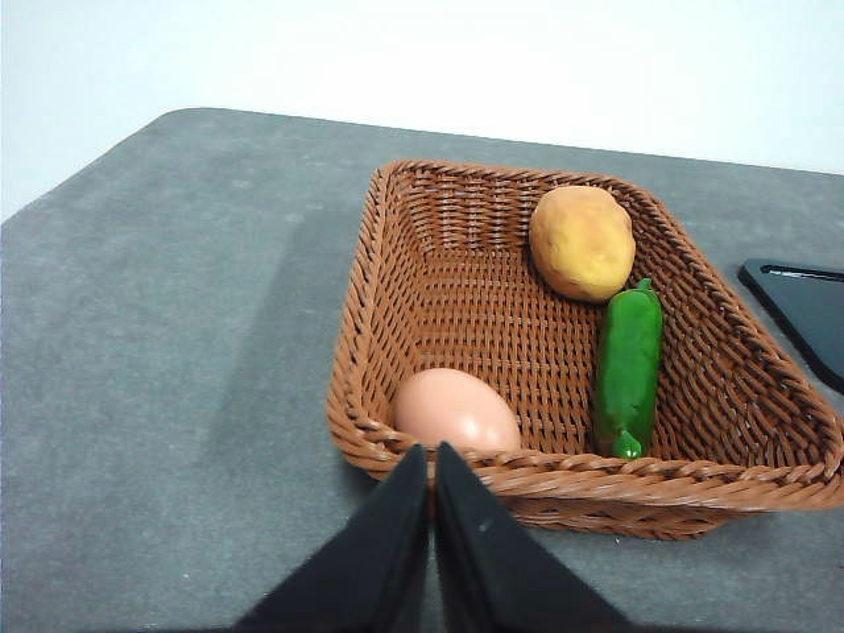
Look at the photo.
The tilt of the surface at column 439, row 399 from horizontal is 19 degrees.
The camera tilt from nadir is 57 degrees.
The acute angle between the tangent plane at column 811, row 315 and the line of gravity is 88 degrees.
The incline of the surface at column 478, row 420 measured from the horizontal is 17 degrees.
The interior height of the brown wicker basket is 0.05 metres.
